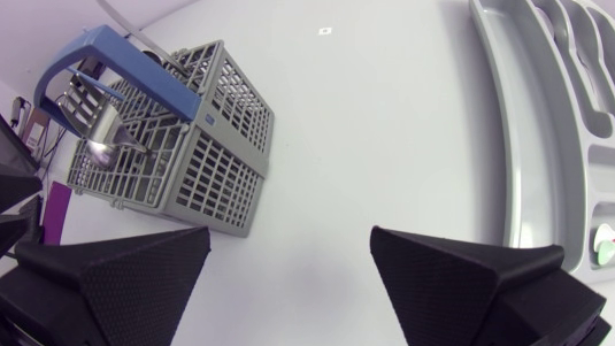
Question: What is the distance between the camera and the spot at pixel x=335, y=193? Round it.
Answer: 24 centimetres

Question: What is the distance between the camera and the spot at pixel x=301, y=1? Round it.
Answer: 38 centimetres

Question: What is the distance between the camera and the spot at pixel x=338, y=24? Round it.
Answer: 32 centimetres

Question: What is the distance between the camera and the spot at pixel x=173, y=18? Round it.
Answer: 56 centimetres

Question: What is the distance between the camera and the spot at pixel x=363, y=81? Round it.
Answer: 27 centimetres

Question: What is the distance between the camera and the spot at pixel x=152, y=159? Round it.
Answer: 16 centimetres

